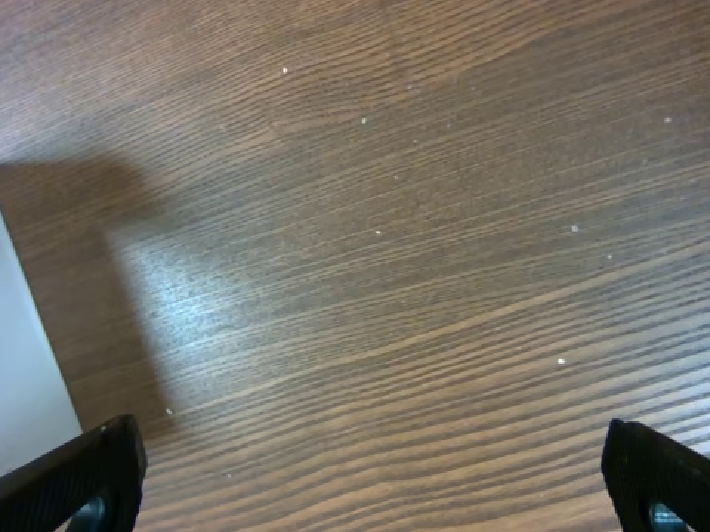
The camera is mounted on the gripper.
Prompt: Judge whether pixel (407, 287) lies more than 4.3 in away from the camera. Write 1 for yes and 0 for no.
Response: 1

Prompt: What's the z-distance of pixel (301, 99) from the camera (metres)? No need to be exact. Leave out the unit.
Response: 0.26

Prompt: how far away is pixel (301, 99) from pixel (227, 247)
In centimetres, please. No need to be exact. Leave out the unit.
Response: 9

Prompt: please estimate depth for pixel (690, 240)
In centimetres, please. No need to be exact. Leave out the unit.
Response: 22

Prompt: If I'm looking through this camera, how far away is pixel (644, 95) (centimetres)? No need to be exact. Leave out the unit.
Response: 22

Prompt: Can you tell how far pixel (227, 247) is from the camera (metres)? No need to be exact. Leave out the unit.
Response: 0.27

